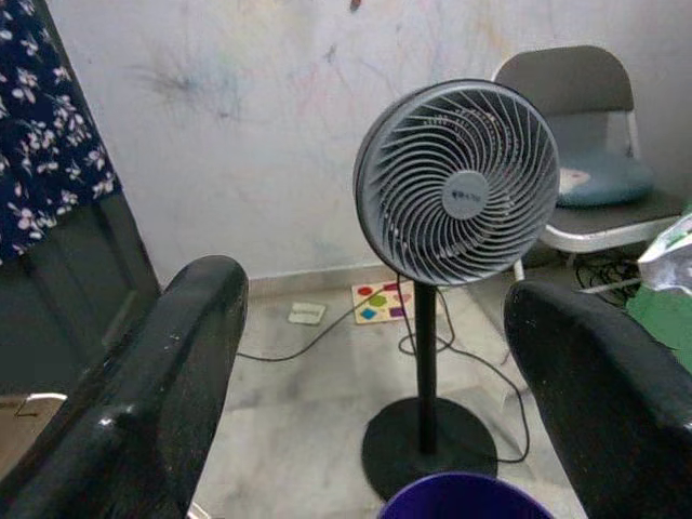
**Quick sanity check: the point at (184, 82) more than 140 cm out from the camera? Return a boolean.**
false

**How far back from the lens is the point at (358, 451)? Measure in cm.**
93.6 cm

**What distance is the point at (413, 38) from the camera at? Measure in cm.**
109.3 cm

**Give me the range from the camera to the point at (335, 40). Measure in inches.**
42.6 in

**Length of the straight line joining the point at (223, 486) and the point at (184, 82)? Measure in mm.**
945 mm

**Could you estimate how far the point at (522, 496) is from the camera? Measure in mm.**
568 mm

